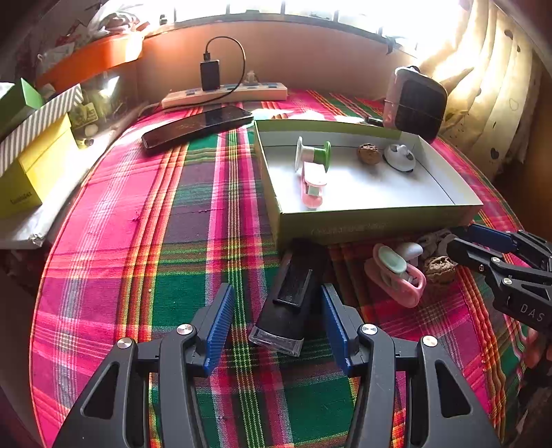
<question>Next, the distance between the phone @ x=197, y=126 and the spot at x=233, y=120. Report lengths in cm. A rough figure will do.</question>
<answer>around 5 cm</answer>
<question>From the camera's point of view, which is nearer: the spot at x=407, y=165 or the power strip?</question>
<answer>the spot at x=407, y=165</answer>
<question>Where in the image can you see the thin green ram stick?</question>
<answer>not in view</answer>
